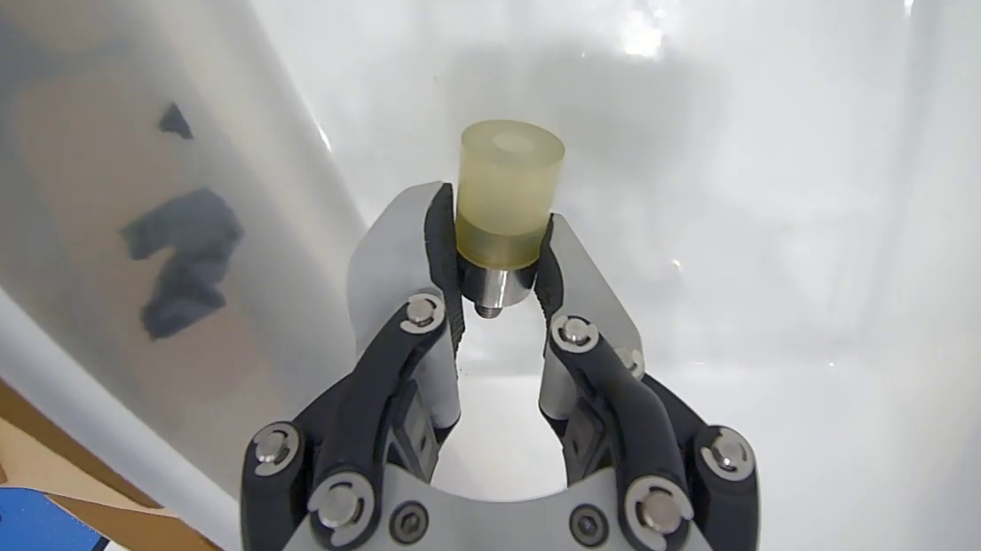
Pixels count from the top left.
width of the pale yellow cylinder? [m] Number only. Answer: 0.025
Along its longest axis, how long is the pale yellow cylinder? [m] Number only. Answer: 0.039
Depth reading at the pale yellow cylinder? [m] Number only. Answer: 0.101
